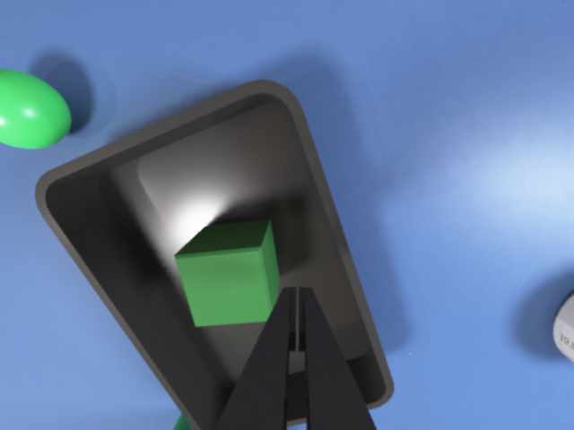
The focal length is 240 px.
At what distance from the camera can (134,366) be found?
216 mm

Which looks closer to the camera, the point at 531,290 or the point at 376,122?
the point at 376,122

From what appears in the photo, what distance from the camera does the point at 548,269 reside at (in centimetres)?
17.0

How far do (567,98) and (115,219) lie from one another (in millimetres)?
288

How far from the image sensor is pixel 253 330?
0.636 ft

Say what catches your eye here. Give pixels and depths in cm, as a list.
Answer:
- ball (30, 111): 12.2 cm
- block (230, 273): 12.6 cm
- tray (189, 195): 16.1 cm

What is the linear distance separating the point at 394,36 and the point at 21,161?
9.68 inches

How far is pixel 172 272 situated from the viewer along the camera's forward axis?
0.180 meters

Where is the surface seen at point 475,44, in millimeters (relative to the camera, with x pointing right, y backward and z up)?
(102, -131, 93)

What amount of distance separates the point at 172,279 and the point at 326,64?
0.178 metres

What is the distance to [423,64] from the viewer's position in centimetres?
13.5

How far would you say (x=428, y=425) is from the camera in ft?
0.732

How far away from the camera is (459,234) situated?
165 mm

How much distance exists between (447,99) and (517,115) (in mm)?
43

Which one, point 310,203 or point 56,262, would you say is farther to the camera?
point 56,262

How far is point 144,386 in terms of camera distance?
0.732 feet

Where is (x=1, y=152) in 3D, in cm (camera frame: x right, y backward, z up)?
(-18.9, -16.1, 4.1)
